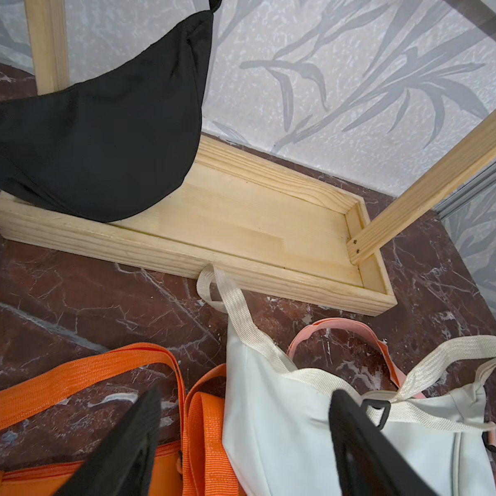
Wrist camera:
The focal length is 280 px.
| EE-frame delta to the black bag at (73, 141) | left 7.3 in / up 1.9 in / forward 10.1 in |
